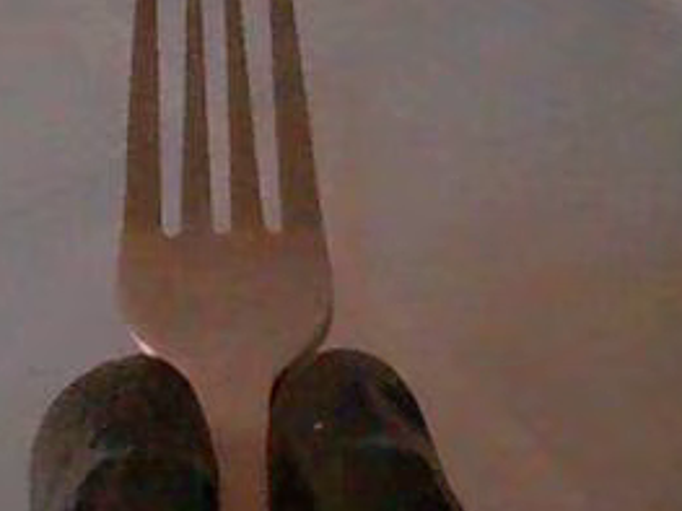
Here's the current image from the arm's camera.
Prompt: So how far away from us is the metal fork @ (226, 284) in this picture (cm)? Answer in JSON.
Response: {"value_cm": 11.3}

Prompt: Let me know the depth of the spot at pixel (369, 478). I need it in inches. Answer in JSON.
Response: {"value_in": 2.9}

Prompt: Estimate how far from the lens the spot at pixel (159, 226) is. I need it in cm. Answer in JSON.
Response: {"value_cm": 12.1}

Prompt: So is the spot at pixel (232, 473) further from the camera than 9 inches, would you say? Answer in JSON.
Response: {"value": false}

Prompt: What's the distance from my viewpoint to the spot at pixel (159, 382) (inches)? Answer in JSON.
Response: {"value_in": 3.6}

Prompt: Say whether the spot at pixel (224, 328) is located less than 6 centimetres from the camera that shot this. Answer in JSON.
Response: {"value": false}

